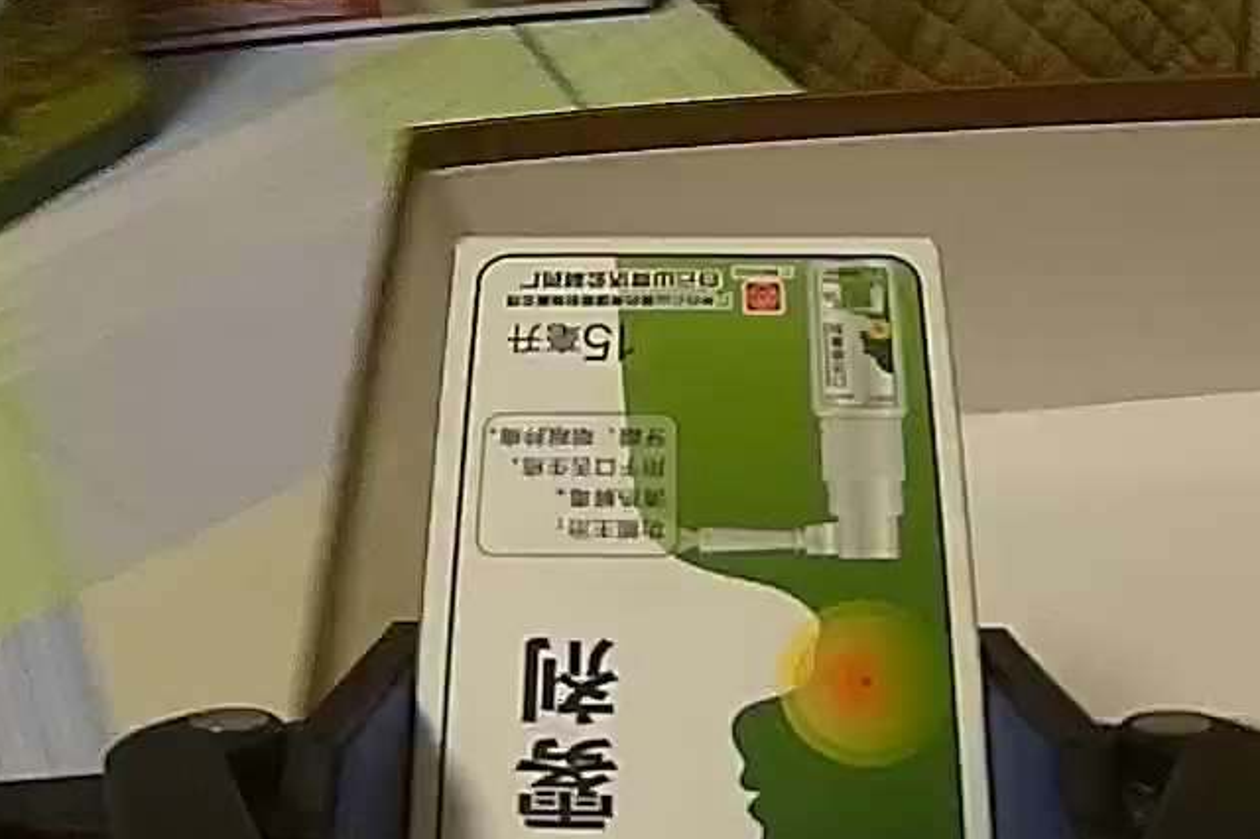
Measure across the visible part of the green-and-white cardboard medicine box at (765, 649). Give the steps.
True size ~ 5.1 cm
Opposite edges: (426, 649), (975, 649)
Size in the image = 975 - 426 = 549 px
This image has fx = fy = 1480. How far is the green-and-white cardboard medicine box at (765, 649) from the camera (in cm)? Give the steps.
Distance = focal length * true size / size in the image = 1480 * 5.1 / 549 = 13.7 cm
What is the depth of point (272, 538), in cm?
40.4
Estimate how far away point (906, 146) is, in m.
0.343
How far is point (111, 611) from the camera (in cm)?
38.8
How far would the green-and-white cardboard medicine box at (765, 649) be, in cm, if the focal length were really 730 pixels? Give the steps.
Distance = focal length * true size / size in the image = 730 * 5.1 / 549 = 6.8 cm
